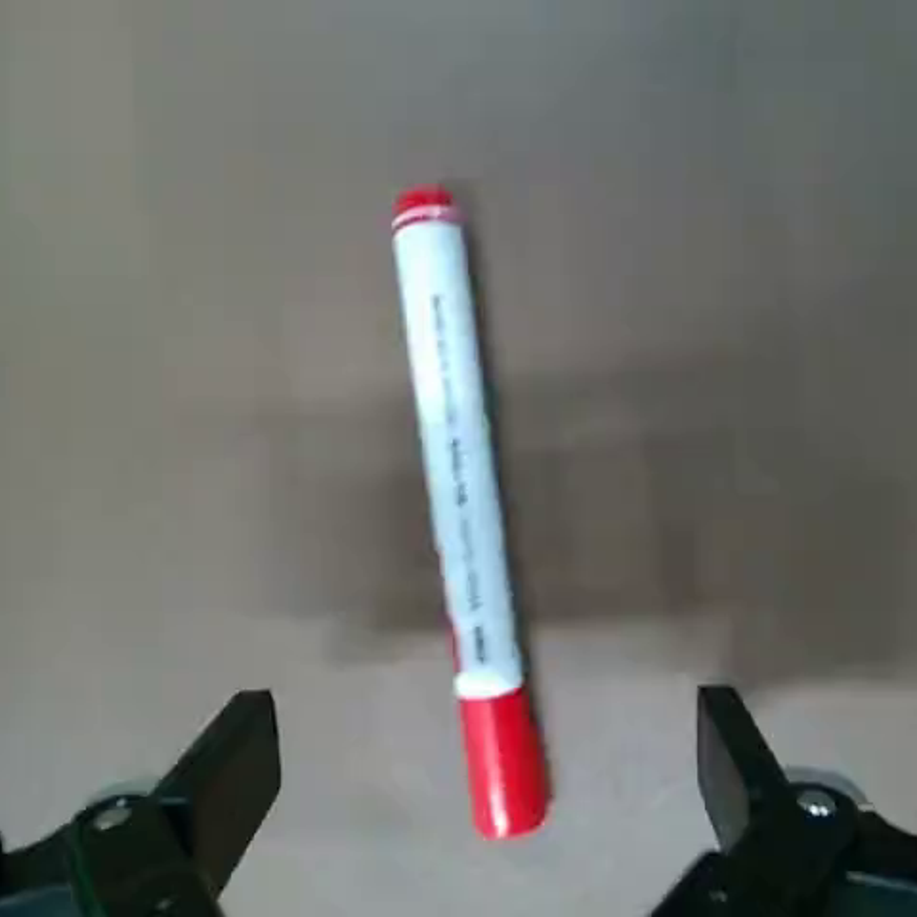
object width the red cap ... 1.6 cm
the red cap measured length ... 2.9 cm
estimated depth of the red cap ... 15.6 cm
